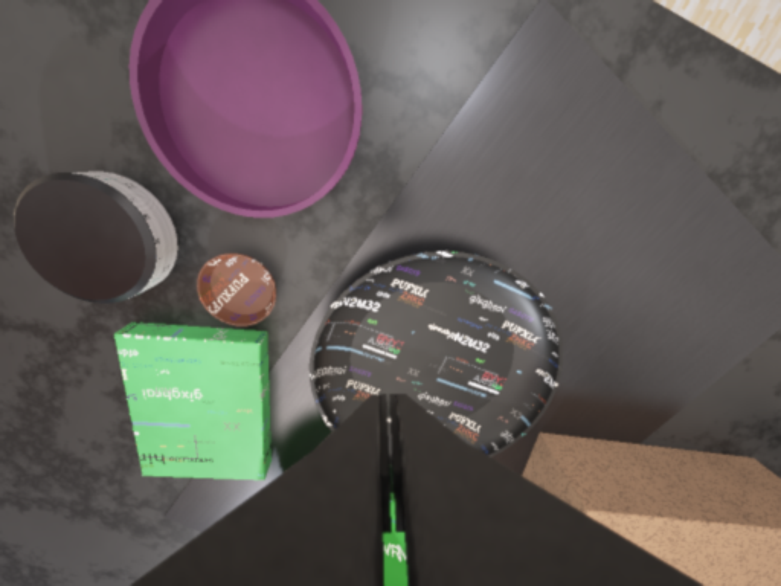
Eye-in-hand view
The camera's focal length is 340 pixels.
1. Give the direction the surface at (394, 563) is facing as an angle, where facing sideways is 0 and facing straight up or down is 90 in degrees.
48 deg
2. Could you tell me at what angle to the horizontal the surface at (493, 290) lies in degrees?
23 deg
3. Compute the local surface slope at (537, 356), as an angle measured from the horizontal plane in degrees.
34 deg
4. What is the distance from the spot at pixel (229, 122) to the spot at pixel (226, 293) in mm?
121 millimeters
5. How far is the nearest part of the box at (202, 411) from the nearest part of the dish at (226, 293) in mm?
9 millimeters
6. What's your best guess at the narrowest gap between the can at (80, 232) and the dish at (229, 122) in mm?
30 millimeters
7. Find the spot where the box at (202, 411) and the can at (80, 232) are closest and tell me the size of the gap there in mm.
28 millimeters
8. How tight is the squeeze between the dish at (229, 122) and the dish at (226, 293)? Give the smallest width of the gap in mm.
31 millimeters
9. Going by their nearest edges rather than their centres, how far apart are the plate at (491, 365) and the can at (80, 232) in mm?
115 millimeters
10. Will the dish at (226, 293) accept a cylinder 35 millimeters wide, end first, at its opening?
Yes
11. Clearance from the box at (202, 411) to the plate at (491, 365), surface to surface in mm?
39 millimeters
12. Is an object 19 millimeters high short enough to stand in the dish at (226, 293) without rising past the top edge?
No
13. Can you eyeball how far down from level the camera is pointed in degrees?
70 deg
